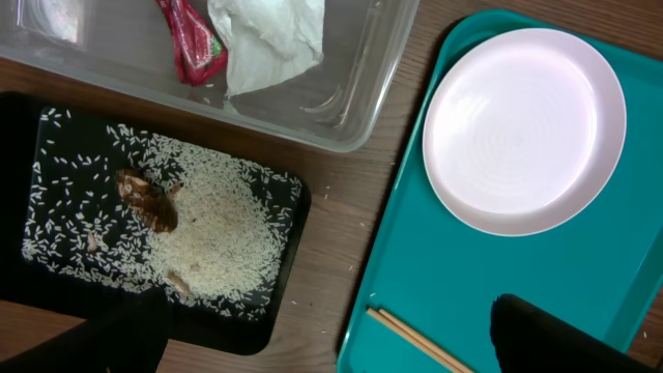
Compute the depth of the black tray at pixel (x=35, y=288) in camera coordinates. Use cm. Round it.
33 centimeters.
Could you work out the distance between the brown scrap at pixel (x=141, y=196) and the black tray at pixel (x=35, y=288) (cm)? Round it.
Looks like 15 centimeters.
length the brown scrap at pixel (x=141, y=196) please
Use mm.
Roughly 72 millimeters.
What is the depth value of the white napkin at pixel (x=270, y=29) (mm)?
Somewhere near 264 millimeters.
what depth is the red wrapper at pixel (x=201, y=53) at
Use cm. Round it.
I'd estimate 28 centimeters.
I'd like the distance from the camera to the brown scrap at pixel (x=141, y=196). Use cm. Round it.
I'd estimate 31 centimeters.
